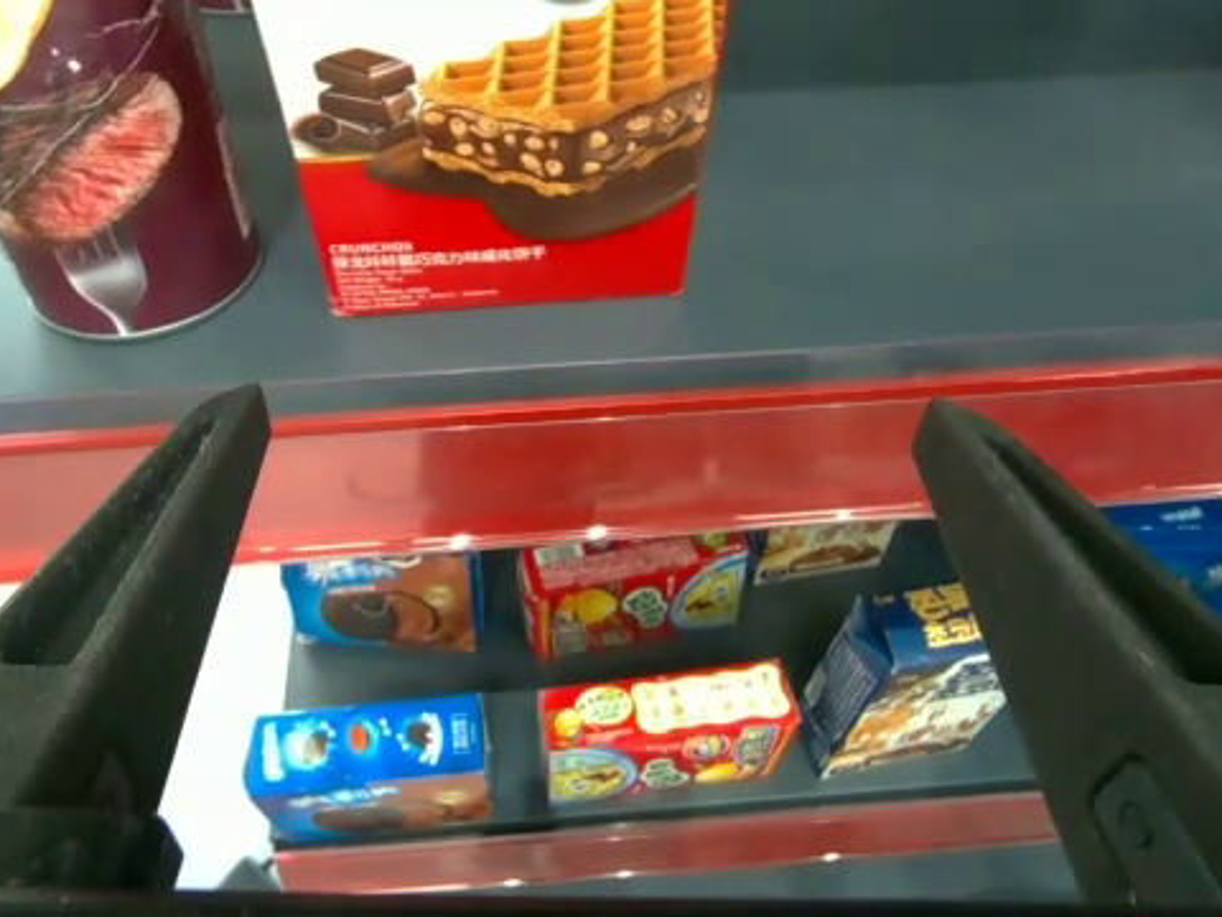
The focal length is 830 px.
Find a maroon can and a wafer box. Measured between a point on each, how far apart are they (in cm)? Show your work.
Maroon can: pixel (57, 87), depth ≈ 17.4 cm
Wafer box: pixel (500, 118), depth ≈ 18.3 cm
Offset across the image ≈ 9.4 cm
Depth offset = 18.3 − 17.4 = 0.9 cm
Total distance = √(offset across the image² + depth offset²) = √(9.4² + 0.9²) = 9.4 cm
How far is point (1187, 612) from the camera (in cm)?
8.5
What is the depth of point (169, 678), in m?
0.09
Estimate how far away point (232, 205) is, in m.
0.22
